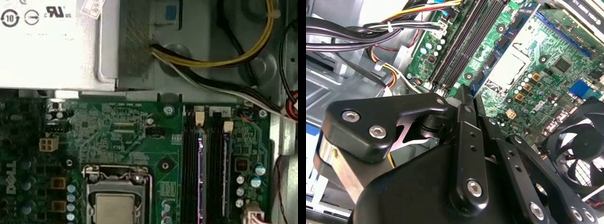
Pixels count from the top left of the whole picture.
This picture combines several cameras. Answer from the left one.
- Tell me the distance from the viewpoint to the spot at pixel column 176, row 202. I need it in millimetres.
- It's about 277 mm away.
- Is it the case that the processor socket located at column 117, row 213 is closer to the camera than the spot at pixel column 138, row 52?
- no
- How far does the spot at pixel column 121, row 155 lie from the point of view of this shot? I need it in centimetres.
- That's 27.9 cm.
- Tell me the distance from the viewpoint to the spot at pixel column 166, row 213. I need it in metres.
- 0.276 m, roughly.
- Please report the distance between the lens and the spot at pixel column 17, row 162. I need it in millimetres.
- 287 mm.
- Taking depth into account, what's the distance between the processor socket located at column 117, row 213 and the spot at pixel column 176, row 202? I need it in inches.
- Straight line: 1.8 in.
